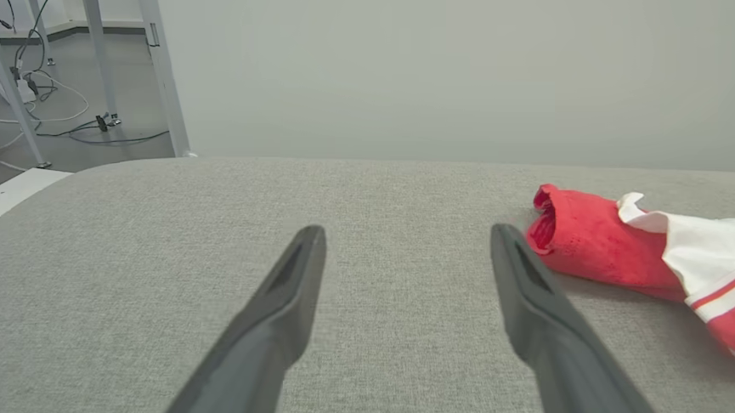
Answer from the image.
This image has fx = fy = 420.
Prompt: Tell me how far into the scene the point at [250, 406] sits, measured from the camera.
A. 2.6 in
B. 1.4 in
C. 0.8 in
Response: A

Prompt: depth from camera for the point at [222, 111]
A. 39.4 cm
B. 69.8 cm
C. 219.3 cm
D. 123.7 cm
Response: B

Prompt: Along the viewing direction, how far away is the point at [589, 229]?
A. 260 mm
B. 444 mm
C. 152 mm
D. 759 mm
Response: A

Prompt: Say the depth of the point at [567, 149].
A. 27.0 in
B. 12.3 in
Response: A

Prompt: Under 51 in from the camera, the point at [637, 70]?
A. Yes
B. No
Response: A

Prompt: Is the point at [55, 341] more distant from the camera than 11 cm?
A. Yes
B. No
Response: A

